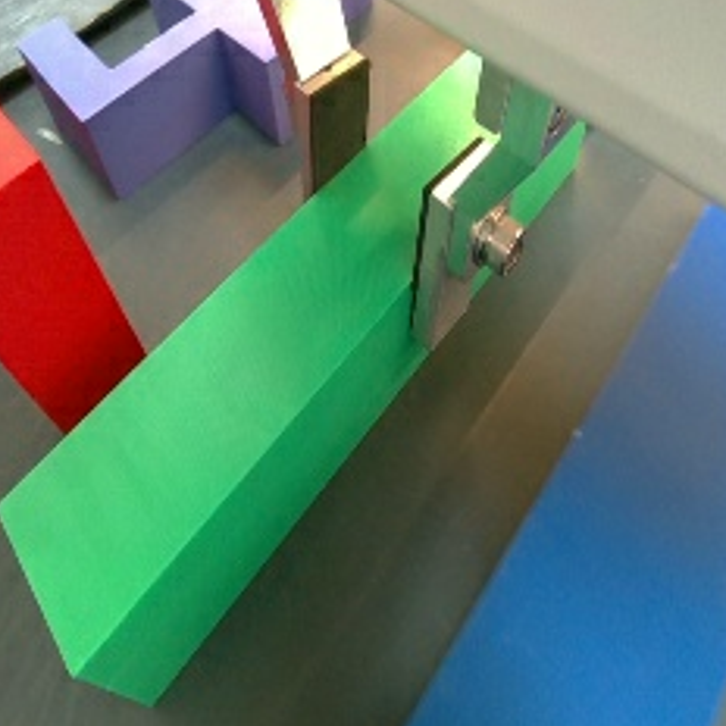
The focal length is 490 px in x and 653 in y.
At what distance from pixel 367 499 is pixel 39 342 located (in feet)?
0.31

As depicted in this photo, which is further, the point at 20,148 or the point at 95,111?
the point at 95,111

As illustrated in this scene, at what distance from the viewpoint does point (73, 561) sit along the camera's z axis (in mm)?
96

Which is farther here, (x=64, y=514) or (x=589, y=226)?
(x=589, y=226)

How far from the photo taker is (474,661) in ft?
0.28

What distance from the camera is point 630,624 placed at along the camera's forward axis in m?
0.09

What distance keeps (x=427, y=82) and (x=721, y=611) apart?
19.4cm

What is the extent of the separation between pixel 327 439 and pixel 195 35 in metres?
0.14

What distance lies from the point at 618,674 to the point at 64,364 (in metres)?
0.14

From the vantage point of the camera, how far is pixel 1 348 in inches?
4.71

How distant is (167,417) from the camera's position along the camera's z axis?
109 millimetres

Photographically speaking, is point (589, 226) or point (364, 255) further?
point (589, 226)

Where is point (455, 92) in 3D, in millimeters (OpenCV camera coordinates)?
(33, -74, 178)

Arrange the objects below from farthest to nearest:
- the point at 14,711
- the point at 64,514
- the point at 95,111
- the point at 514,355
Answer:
the point at 95,111
the point at 514,355
the point at 14,711
the point at 64,514

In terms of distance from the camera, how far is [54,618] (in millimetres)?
93

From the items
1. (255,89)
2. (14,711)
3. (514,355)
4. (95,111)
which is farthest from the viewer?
(255,89)

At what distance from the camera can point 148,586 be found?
0.09 metres

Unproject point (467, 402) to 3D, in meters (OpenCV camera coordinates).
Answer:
(0.032, 0.009, 0.152)

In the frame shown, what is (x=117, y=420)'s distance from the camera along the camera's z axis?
109 millimetres

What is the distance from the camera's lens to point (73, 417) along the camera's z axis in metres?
0.14

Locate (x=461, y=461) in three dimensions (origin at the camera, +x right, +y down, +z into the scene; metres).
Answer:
(0.029, 0.022, 0.144)

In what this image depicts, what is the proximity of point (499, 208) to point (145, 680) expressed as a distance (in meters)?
0.12

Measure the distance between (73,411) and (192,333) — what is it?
0.175 ft
